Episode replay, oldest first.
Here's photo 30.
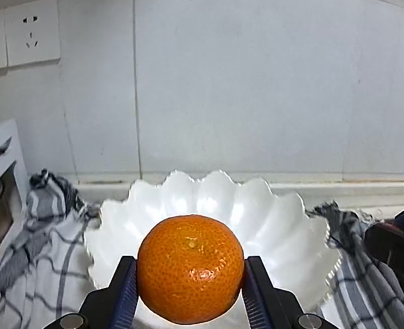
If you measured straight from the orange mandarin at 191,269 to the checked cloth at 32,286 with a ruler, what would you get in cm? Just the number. 30.6
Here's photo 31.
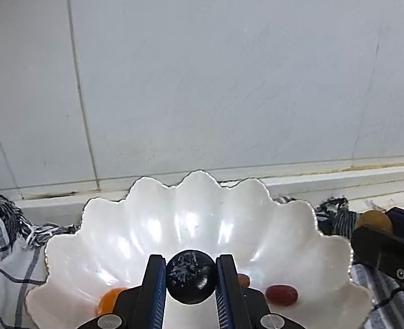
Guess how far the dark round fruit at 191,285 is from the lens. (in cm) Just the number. 11.2
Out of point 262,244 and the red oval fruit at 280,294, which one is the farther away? point 262,244
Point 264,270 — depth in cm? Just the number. 30.9
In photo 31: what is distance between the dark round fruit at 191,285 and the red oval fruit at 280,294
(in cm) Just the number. 19.6
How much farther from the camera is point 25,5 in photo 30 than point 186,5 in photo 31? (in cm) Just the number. 8.1
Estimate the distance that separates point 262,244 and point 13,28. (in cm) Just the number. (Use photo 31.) 34.1
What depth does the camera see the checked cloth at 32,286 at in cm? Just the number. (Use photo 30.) 30.9
